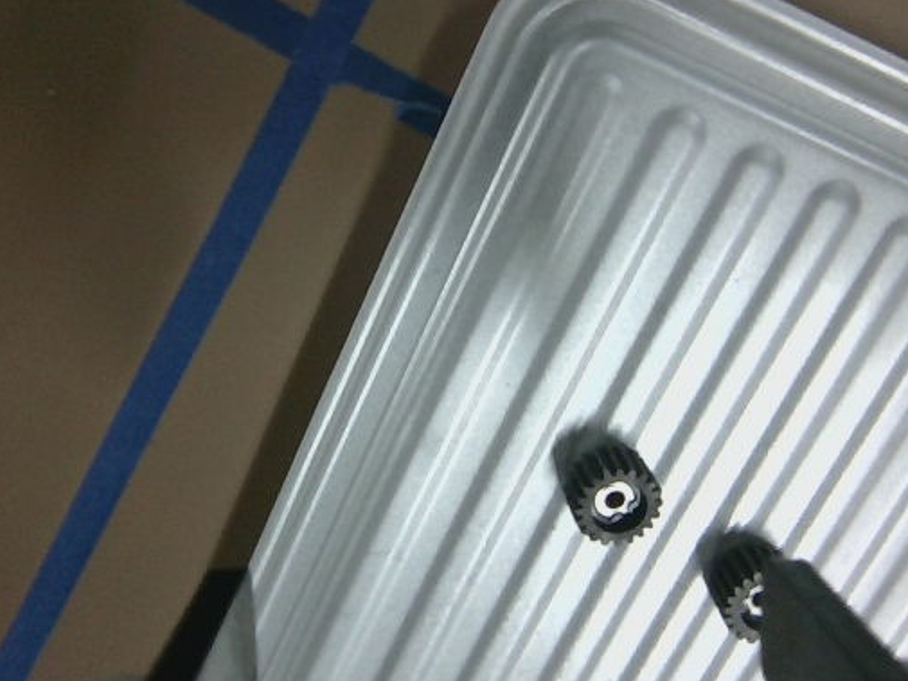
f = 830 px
- In a left-right mirrored copy of this photo, which side shows the ribbed metal tray at (707, 229), left or right?
- left
- With col = 1 - int(2 * x / width), which index would the ribbed metal tray at (707, 229) get, column 0 or column 1?
- column 0
